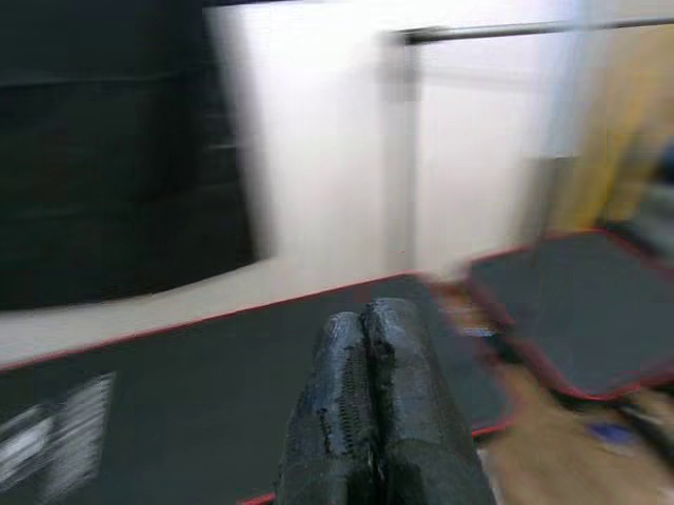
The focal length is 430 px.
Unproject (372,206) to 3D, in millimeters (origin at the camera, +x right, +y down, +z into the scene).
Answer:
(61, -94, 900)

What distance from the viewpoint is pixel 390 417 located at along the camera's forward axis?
0.066 m

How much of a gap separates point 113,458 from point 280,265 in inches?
19.85

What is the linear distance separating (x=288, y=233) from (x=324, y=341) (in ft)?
2.568

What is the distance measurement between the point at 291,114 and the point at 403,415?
0.730m

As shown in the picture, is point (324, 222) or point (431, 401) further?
point (324, 222)

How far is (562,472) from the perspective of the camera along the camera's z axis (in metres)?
0.838

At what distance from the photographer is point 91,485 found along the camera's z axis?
0.423m

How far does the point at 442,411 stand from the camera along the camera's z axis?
0.066 metres

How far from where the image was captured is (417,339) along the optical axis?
81 millimetres

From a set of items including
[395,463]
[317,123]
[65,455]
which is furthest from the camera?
[317,123]

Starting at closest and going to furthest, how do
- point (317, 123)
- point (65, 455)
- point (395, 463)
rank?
point (395, 463) < point (65, 455) < point (317, 123)

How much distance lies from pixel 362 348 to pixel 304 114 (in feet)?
2.359

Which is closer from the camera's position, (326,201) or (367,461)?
(367,461)

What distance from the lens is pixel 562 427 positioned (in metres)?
0.875

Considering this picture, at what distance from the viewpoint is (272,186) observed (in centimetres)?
79.7

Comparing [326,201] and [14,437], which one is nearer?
[14,437]

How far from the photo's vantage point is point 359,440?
0.063 meters

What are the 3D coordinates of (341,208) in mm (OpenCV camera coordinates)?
(-4, -87, 876)

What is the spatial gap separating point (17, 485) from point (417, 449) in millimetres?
534

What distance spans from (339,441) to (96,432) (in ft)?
1.696

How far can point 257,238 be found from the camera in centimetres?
82.4

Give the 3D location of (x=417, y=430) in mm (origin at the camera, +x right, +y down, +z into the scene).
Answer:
(11, 27, 63)
